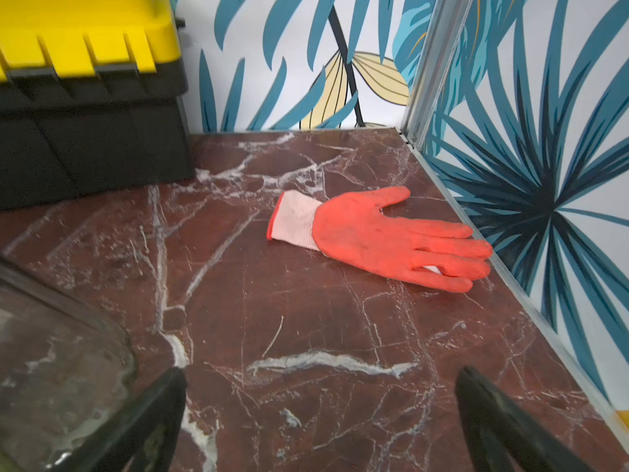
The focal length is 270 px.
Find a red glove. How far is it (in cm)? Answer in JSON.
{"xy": [383, 237], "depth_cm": 28.9}
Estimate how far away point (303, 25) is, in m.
0.386
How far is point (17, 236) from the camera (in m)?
0.267
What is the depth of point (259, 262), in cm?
27.1
